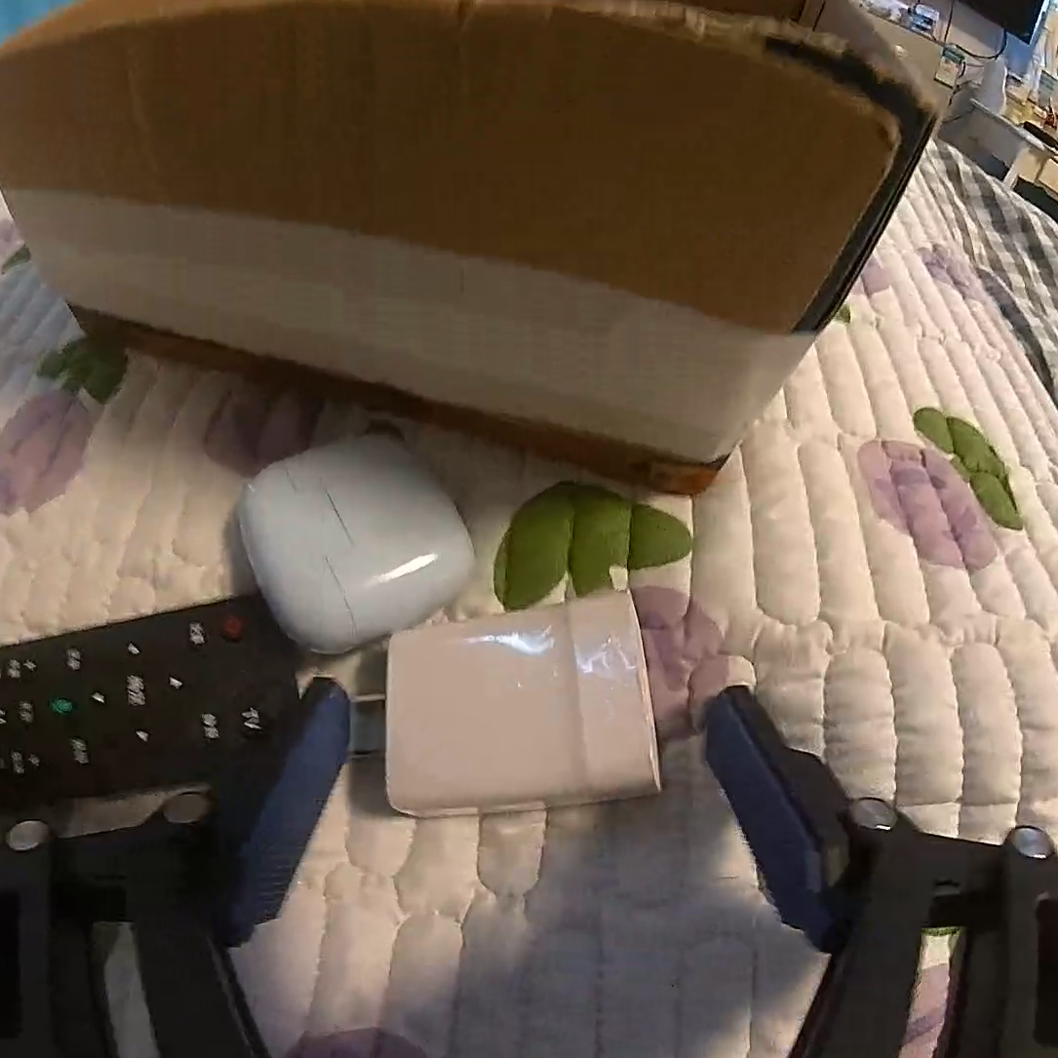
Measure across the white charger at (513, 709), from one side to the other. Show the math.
Actual size ≈ 3.8 cm
Edges: (500, 614), (527, 809)
Apparent size = √((527 − 500)² + (809 − 614)²) = 197 px
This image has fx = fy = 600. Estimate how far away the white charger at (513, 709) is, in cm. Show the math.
Distance = focal length × actual size / apparent size = 600 × 3.8 / 197 = 11.6 cm
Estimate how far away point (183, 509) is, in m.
0.138
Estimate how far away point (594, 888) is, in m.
0.103
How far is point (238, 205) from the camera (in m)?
0.091
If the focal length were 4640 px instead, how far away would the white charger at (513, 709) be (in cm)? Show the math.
Distance = focal length × actual size / apparent size = 4640 × 3.8 / 197 = 89.5 cm
